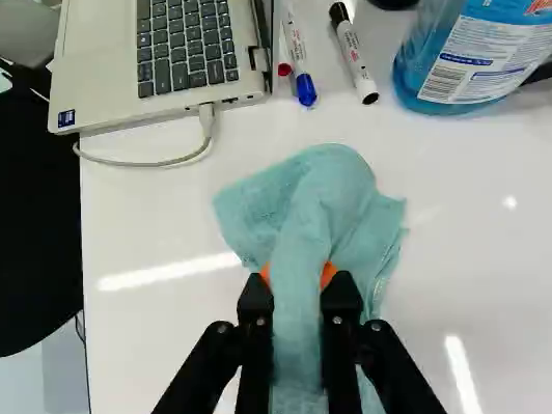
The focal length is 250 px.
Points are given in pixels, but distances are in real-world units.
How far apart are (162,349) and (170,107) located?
22.3 cm

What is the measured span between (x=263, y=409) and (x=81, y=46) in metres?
0.388

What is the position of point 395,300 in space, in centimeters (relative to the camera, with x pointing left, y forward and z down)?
(-10.0, 19.5, 7.8)

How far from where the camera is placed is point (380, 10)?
279 mm

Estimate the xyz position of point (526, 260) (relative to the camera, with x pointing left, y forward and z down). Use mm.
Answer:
(-215, 189, 46)

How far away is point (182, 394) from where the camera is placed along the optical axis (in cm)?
9.3

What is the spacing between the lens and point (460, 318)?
0.184 m

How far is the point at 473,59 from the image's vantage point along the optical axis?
0.171m

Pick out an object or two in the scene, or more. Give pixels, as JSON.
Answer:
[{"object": "pale cable", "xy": [167, 163]}]

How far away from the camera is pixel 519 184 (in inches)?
8.17

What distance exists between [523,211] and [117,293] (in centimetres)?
37.0

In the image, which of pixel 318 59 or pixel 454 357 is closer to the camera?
pixel 454 357

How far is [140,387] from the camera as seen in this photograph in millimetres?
204

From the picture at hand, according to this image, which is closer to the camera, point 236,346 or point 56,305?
point 236,346

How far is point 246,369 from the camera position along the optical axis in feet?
0.324

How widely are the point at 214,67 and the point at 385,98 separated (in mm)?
176

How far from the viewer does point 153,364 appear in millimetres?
208
